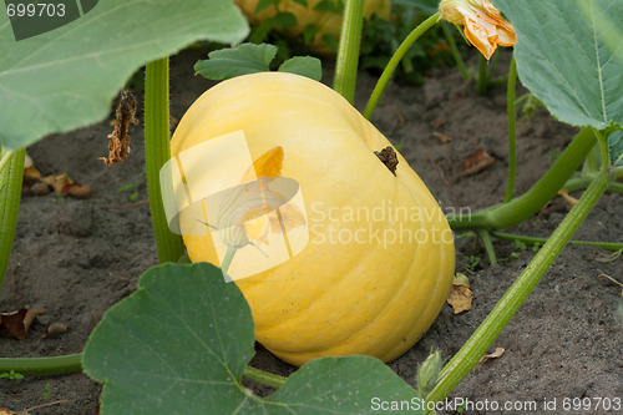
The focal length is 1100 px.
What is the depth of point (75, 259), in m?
1.501
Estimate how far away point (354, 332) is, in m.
1.240
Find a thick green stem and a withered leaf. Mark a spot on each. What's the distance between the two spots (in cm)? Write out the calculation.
Thick green stem: at (516, 292), depth ≈ 118.7 cm
Withered leaf: at (121, 128), depth ≈ 128.0 cm
Offset in the image plane ≈ 47.8 cm
Depth offset = 128.0 − 118.7 = 9.3 cm
Distance = √(offset in the image plane² + depth offset²) = √(47.8² + 9.3²) = 48.7 cm
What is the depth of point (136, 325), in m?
1.038
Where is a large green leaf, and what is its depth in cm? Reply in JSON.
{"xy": [213, 355], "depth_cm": 105.0}
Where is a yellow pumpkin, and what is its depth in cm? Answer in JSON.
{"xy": [345, 222], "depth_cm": 120.2}
